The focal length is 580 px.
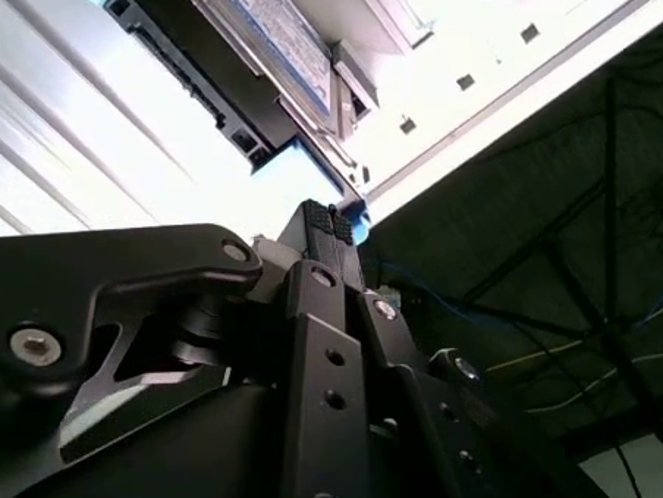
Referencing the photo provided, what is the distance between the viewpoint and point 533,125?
1219 millimetres

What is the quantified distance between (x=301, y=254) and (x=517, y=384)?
5.081 ft

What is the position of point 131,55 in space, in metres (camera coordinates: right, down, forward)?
(-0.114, -0.110, 0.328)

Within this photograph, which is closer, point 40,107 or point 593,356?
point 40,107

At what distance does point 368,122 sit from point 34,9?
19.9 centimetres

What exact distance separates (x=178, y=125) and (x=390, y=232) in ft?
3.321

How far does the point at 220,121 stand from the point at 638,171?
4.230 ft

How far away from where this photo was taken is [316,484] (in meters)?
0.067

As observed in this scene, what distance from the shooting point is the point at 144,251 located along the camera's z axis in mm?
98

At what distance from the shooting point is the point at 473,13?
31.4 cm

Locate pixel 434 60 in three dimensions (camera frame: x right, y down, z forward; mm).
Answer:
(56, -102, 327)

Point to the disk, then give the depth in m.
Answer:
(241,41), 0.183 m

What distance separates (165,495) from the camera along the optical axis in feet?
0.209

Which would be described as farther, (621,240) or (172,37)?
(621,240)

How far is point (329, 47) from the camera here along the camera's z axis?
1.052 feet

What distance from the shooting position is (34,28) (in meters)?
0.318

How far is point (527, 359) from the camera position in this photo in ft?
4.989

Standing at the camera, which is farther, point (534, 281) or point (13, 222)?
point (534, 281)
